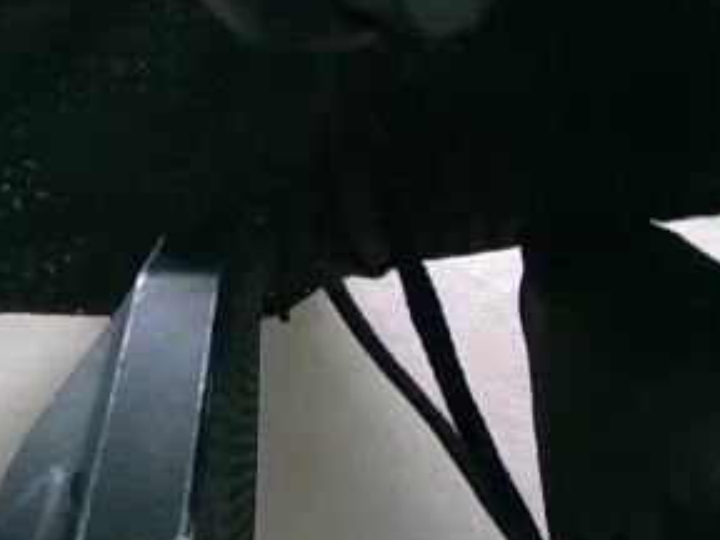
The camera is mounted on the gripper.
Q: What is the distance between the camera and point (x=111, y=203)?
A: About 101 millimeters.
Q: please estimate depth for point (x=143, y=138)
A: About 95 millimeters.
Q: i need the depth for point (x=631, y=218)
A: About 81 millimeters.
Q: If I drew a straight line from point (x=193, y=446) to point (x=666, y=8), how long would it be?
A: About 45 millimeters.
